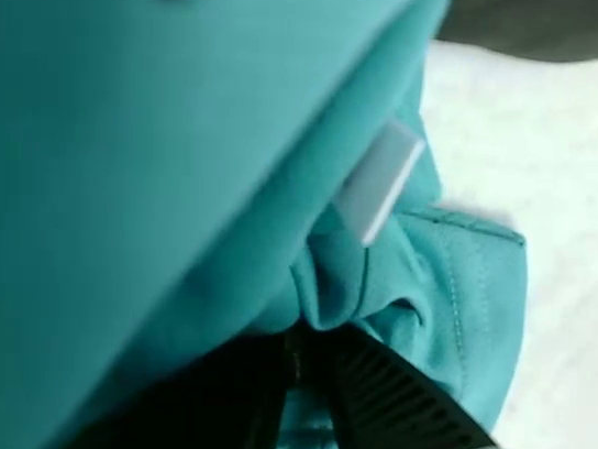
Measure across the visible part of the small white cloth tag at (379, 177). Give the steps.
Real size ≈ 1.1 cm
Opposite edges: (348, 228), (410, 129)
Size in the image = √((410 - 348)² + (228 - 129)²) = 117 px
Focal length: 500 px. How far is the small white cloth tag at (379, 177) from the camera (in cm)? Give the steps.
Distance = focal length · real size / size in the image = 500 · 1.1 / 117 = 4.7 cm
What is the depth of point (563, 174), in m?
0.087
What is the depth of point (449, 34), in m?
0.074
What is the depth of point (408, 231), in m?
0.087
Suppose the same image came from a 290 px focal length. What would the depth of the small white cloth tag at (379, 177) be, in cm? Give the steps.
Distance = focal length · real size / size in the image = 290 · 1.1 / 117 = 2.7 cm
